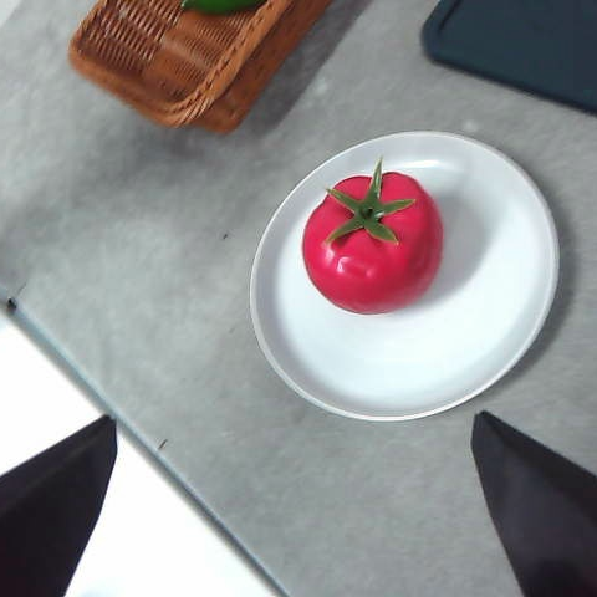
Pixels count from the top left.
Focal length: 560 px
[request] The tomato @ (373,245) — how far ahead of the fingertips along the approach axis?
[reply] 17.8 cm
[request] Is the tomato @ (373,245) on the gripper's line, within 2 cm? Yes or no?
[reply] no
